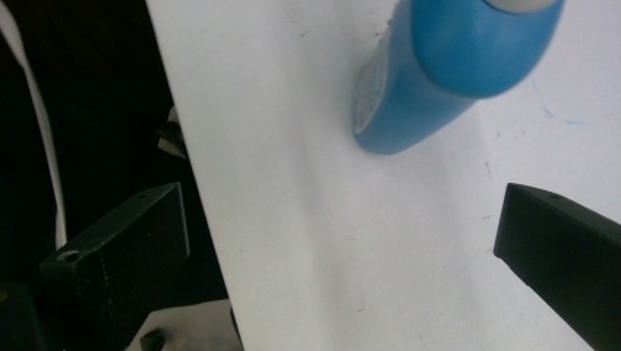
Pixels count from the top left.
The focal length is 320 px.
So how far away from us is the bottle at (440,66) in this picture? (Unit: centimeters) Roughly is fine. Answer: about 11 centimeters
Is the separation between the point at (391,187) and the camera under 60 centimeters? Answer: yes
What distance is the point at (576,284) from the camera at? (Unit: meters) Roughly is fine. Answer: about 0.07 meters
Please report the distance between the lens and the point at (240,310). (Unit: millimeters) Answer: about 257 millimeters
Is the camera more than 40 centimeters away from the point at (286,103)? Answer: no
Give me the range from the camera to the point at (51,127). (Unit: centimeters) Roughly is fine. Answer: about 32 centimeters
